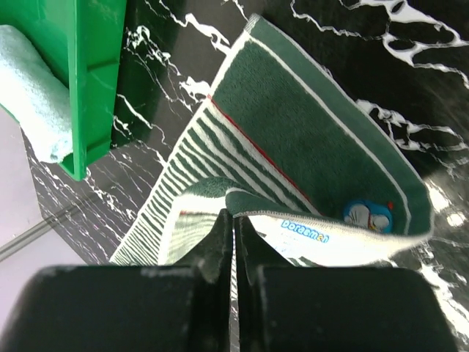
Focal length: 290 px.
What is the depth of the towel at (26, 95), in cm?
36.0
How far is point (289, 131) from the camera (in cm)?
23.3
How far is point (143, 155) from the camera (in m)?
0.378
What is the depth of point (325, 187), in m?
0.240
